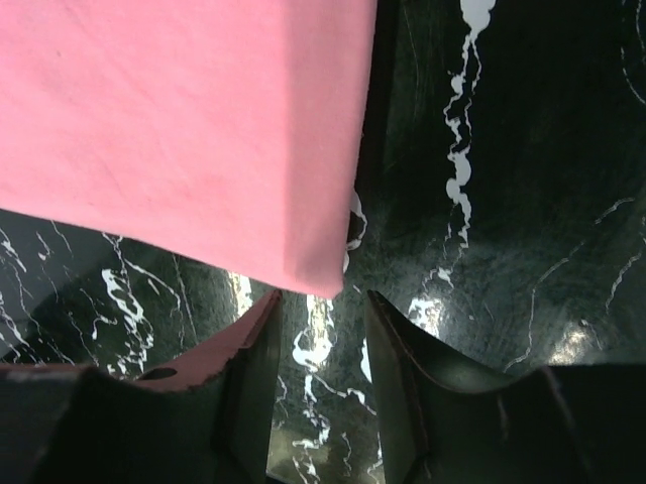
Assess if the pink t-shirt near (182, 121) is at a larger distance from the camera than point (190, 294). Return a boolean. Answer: False
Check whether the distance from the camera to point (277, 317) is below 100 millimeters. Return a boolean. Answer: False
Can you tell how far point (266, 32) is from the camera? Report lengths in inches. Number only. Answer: 5
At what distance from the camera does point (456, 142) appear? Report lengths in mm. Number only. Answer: 124
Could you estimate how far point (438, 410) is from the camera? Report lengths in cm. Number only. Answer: 5
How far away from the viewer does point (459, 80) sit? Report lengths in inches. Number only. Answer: 4
